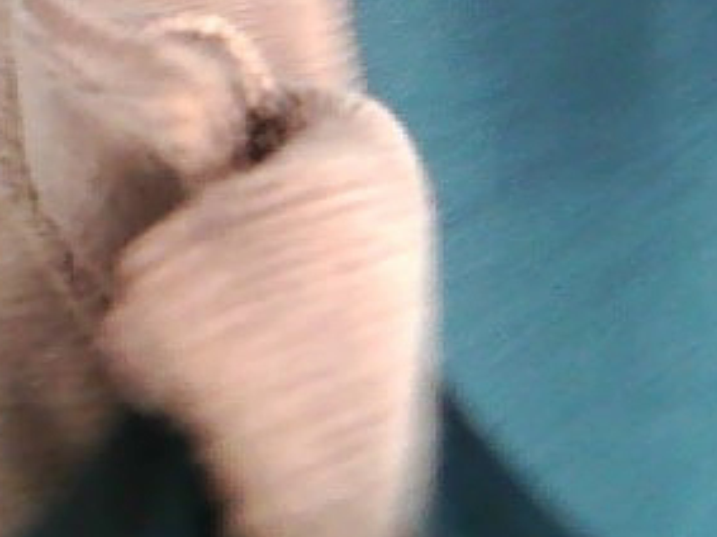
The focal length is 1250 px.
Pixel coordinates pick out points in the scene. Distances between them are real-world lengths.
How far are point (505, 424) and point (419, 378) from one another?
176 millimetres

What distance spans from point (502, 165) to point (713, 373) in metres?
0.082

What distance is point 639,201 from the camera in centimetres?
29.4

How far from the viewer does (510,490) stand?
0.091 m

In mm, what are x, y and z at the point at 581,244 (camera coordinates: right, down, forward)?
(49, -6, 282)

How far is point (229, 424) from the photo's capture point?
9.1 cm

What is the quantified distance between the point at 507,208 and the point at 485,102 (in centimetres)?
2.3

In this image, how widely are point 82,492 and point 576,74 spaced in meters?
0.213

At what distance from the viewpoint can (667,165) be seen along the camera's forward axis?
0.982 ft

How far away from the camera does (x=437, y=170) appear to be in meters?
0.256

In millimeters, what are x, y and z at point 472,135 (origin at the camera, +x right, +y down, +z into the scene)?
(24, -28, 262)

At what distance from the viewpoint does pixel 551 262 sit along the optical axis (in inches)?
10.88

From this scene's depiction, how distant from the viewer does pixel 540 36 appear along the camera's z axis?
0.274 meters

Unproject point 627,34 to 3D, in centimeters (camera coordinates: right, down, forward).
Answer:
(6.2, -5.4, 29.0)

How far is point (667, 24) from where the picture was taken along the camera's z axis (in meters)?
0.299

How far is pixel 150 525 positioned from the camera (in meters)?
0.084
